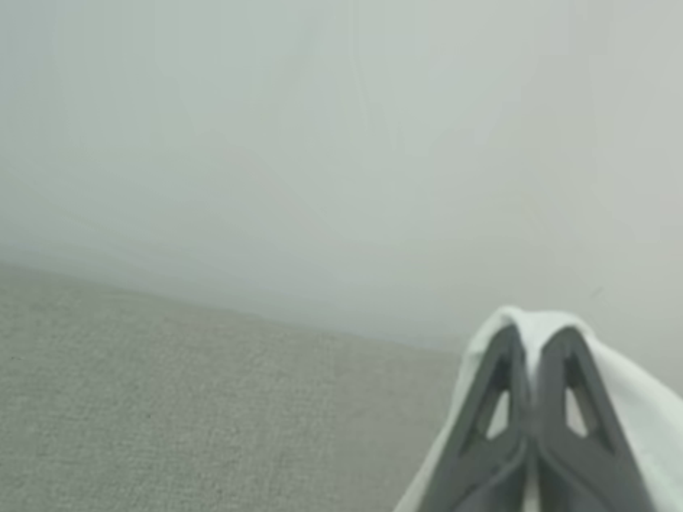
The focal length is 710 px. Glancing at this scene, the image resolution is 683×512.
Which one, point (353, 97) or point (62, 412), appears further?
point (353, 97)

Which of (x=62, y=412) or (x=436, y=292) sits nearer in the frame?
(x=62, y=412)

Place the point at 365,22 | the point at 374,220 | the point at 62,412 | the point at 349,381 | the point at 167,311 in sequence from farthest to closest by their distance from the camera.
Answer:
the point at 374,220
the point at 365,22
the point at 167,311
the point at 349,381
the point at 62,412

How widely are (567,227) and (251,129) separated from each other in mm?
250

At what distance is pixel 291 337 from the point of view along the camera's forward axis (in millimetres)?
421

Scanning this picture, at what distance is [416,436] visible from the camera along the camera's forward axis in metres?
0.35

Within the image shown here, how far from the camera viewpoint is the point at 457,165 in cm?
53.6

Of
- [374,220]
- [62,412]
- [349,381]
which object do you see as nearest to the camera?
[62,412]

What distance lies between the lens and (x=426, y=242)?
56.4 cm

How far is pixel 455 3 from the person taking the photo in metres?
0.49

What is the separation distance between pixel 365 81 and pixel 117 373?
0.27m

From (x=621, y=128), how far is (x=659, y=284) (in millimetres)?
146

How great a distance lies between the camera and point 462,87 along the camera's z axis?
51.2cm

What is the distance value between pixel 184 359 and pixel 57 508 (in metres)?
0.11

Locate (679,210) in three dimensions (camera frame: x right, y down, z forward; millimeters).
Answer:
(273, -41, 536)

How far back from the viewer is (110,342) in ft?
1.25

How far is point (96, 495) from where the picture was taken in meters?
0.28

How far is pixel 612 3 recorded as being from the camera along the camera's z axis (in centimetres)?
47.9

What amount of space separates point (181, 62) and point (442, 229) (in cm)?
21.3

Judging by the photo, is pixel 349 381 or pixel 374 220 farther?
pixel 374 220

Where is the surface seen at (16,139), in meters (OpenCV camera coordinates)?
(-0.217, -0.077, 0.552)

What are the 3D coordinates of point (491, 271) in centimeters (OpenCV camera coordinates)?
(12.1, 1.2, 57.0)

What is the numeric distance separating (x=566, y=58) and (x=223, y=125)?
0.813 feet
